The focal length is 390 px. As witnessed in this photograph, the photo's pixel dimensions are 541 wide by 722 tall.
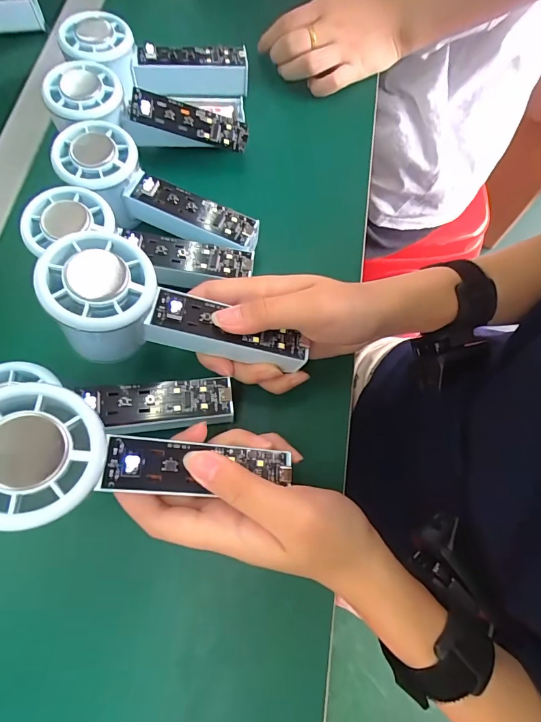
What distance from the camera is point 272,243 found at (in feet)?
1.683

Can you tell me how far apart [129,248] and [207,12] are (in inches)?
18.18

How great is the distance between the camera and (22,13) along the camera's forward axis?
386 mm

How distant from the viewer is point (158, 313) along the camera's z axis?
0.223 metres

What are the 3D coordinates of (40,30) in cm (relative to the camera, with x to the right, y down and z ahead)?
(-23.4, -33.6, 39.9)

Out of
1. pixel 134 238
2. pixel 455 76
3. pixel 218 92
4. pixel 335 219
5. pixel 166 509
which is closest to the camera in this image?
pixel 166 509

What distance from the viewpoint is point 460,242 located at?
656 millimetres

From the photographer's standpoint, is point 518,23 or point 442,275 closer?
point 442,275

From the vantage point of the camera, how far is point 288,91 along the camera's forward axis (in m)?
0.370

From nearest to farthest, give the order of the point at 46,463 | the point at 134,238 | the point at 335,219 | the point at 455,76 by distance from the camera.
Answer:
the point at 46,463 < the point at 134,238 < the point at 455,76 < the point at 335,219

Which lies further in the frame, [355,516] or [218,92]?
[218,92]

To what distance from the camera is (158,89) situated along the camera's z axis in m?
0.347

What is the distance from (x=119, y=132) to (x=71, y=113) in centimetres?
4.1

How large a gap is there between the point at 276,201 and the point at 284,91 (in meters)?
0.116

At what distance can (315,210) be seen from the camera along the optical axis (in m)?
0.487

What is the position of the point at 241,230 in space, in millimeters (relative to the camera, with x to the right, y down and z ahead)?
(-21, -95, 287)

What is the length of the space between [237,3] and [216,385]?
49.6 cm

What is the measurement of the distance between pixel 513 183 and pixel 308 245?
0.890 metres

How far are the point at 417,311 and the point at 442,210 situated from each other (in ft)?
1.108

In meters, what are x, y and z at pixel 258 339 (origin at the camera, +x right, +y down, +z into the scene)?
(-0.007, -0.013, 0.235)

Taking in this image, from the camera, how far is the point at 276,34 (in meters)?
0.354

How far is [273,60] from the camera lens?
0.365 metres

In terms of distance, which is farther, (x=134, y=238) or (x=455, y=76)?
(x=455, y=76)
